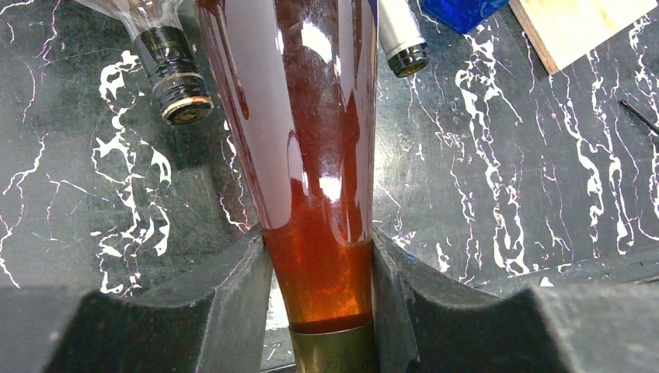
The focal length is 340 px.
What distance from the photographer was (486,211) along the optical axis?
33.2cm

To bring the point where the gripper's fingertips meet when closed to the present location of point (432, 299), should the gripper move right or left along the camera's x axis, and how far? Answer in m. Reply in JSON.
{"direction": "right", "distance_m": 0.023}

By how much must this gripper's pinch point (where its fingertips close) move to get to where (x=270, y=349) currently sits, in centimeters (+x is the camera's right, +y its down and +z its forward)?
(-4.0, 11.0, 11.8)

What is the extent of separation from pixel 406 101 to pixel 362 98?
0.234 meters

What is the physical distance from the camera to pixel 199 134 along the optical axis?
0.872ft

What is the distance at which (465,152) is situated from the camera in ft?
1.099

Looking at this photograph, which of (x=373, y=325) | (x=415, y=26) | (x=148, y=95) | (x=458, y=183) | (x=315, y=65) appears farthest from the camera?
(x=458, y=183)

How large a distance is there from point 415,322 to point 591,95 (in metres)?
0.470

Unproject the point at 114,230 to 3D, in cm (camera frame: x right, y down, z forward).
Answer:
(-15.0, 2.9, 24.0)

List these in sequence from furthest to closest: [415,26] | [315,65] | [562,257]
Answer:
[562,257], [415,26], [315,65]

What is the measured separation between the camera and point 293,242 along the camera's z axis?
0.111 metres

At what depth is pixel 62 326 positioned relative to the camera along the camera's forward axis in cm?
3.4

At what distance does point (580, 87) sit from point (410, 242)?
0.981ft

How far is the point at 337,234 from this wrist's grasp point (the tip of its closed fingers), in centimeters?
4.0

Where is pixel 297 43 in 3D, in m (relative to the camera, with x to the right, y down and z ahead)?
(-0.007, -0.041, 0.095)

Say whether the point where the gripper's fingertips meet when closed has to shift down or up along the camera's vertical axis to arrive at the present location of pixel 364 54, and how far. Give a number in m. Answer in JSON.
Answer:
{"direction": "up", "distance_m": 0.060}

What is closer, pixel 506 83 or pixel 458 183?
pixel 458 183

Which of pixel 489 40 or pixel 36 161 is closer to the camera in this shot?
pixel 36 161

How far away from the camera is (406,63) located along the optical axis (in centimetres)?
22.7

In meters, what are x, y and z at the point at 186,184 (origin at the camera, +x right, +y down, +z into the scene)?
(-0.106, -0.004, 0.258)

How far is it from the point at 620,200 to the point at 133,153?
1.673 feet

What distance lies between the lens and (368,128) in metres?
0.113

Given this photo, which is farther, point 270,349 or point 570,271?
point 570,271

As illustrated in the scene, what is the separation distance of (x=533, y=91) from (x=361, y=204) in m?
0.360

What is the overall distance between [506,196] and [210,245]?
0.288m

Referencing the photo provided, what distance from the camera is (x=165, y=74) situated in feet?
0.595

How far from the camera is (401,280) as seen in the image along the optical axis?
0.270 ft
